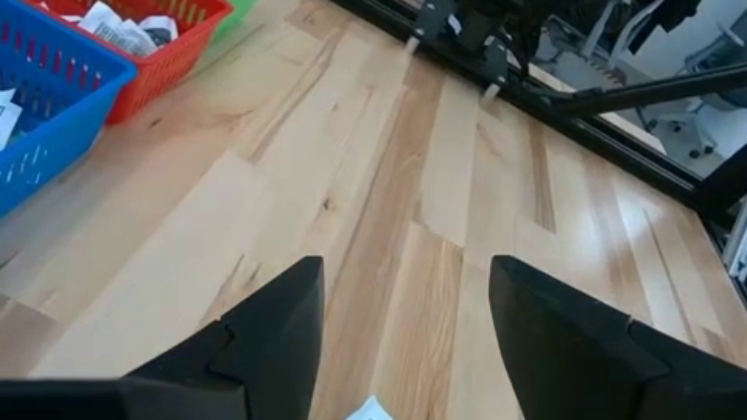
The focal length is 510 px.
From the end effector's own viewpoint, up or down to point at the blue bin seen at [7, 49]?
Up
Where along the depth axis is the blue bin seen at [7, 49], counting from the camera?
25.5 cm
Left of the end effector or right of it, where's the blue bin seen at [7, 49]?
Left
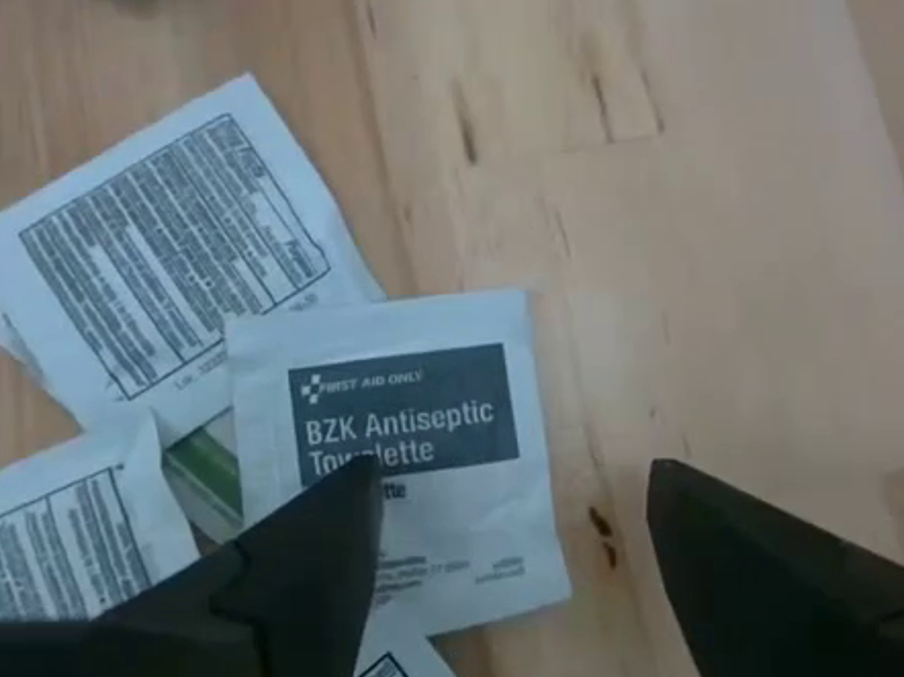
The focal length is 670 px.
Where along the depth axis is the dark label, counting from the camera?
11.6 cm
Left of the end effector or right of it, where's the dark label?
Left
